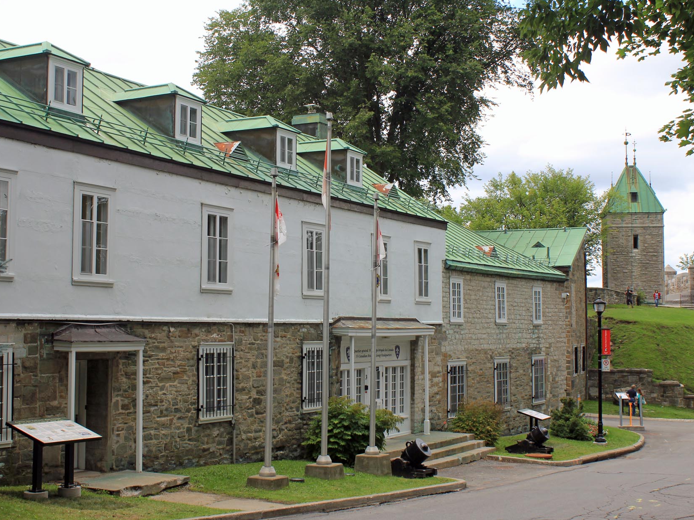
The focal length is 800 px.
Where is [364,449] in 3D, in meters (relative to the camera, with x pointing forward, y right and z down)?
(18.86, 0.41, 4.45)

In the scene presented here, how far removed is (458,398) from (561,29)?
17.2 m

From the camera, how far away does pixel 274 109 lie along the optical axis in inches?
1445

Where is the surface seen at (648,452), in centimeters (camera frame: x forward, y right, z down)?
(2602, 979, 627)

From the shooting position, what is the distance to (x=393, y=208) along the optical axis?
2331cm

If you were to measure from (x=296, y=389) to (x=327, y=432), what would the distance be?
184 cm

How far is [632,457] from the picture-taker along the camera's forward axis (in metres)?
24.7

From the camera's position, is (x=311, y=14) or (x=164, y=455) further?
(x=311, y=14)

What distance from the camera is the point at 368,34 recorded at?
35484 mm

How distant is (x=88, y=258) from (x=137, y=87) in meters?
7.03

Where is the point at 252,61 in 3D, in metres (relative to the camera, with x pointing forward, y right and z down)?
(36.06, -4.23, -8.92)

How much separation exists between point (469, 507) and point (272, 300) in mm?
5169

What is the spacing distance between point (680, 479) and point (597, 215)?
4569 centimetres

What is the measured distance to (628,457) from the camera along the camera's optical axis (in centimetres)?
2493

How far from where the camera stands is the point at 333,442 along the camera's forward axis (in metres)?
18.6

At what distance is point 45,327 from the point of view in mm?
13713

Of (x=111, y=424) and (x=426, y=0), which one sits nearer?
(x=111, y=424)

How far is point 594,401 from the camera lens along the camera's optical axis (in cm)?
4319

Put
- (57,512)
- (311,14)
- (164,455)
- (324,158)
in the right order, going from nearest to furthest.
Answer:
(57,512), (164,455), (324,158), (311,14)

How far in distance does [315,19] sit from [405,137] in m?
6.72

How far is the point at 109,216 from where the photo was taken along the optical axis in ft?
49.2

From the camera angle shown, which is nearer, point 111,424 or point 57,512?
point 57,512

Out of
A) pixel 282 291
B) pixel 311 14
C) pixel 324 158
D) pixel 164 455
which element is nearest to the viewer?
pixel 164 455
